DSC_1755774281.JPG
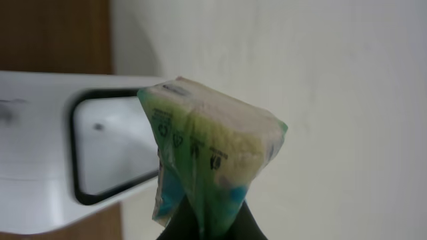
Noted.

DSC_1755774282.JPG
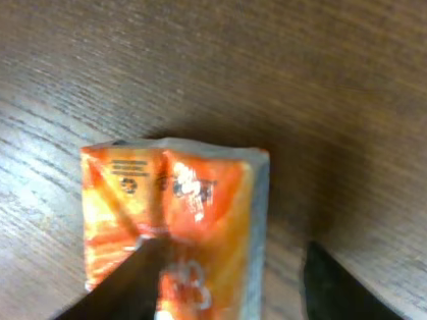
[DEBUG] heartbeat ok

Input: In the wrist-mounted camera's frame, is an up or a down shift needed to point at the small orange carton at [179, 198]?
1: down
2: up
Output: 2: up
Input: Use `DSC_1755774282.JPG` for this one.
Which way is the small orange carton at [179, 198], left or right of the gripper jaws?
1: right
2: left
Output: 2: left
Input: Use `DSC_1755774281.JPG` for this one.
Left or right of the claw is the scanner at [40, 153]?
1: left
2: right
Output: 1: left
